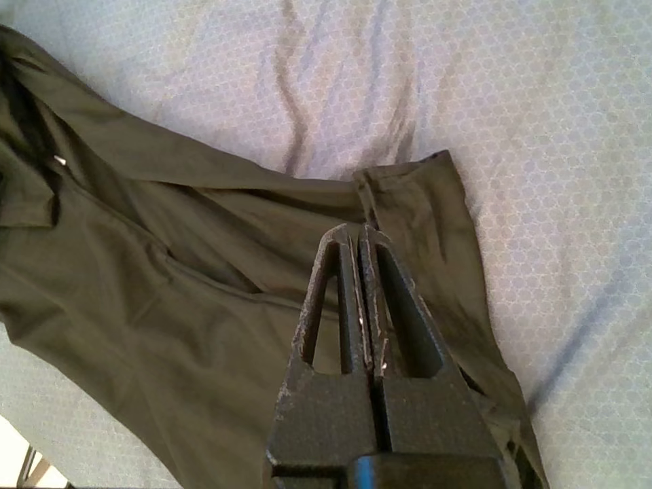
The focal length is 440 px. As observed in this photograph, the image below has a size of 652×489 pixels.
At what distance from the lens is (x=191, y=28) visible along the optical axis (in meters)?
0.347

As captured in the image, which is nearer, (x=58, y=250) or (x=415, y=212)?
(x=415, y=212)

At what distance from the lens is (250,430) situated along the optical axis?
11.29 inches

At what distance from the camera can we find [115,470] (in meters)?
0.340

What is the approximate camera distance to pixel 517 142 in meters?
0.265

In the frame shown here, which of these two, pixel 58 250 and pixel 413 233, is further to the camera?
pixel 58 250

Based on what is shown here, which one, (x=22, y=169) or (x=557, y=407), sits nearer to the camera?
(x=557, y=407)

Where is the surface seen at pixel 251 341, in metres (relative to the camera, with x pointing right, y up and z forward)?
(-0.050, -0.065, 0.290)

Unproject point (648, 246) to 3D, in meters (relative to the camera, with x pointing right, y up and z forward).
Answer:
(0.172, -0.001, 0.235)

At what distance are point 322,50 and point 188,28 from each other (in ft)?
0.391

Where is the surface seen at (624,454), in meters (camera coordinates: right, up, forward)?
(0.150, -0.106, 0.221)

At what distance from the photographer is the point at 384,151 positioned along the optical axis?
0.290m

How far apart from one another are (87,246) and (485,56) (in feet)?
1.051

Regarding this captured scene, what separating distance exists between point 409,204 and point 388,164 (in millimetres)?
36

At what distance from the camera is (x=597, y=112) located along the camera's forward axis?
0.827 feet

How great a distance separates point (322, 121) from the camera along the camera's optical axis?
12.10 inches

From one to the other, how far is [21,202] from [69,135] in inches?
2.78

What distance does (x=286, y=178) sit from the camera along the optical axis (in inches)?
11.56

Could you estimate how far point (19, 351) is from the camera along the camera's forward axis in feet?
1.251

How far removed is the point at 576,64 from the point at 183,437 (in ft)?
1.147

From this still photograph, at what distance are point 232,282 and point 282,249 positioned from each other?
4.3cm
